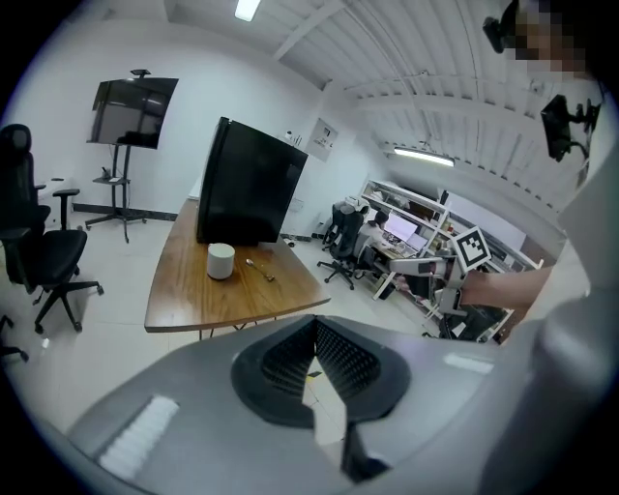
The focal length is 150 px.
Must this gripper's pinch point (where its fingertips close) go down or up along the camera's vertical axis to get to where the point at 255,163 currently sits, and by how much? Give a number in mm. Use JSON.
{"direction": "up", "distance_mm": 369}

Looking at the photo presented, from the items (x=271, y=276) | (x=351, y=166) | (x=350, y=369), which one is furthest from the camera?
(x=351, y=166)

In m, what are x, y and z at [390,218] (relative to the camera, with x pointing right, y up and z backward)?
(1.501, 0.517, -2.609)

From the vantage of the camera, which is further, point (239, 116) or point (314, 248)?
point (314, 248)

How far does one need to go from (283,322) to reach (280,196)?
624 millimetres

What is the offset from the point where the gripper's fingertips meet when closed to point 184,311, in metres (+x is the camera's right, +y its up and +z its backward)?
(-0.329, -0.113, -0.169)

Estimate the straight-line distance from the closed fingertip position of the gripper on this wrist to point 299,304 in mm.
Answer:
410

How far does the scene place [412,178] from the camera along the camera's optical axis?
11.219ft

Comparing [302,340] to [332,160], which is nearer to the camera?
[302,340]

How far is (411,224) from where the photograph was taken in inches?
91.54

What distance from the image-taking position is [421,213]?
3.934 metres

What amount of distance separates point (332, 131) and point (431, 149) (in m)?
2.118

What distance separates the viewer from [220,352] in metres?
0.052

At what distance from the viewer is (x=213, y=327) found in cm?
30.3

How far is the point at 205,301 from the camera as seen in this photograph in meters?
0.338

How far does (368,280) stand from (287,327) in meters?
2.813

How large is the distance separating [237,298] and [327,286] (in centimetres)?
165.9

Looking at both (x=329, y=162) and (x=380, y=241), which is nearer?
(x=380, y=241)

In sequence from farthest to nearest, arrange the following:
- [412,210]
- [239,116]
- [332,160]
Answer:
[412,210] > [332,160] > [239,116]

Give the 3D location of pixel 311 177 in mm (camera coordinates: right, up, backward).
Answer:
(-8, 1212, -2451)

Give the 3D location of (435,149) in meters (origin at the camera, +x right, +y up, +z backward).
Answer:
(2.489, 1.951, -2.106)

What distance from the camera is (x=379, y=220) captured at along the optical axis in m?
2.069

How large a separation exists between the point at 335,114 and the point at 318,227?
2237mm

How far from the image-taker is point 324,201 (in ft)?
9.641

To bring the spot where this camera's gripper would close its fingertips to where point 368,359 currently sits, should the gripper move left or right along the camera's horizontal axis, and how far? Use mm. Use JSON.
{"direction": "right", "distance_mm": 19}

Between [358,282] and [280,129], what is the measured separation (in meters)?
2.668

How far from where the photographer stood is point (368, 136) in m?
2.658
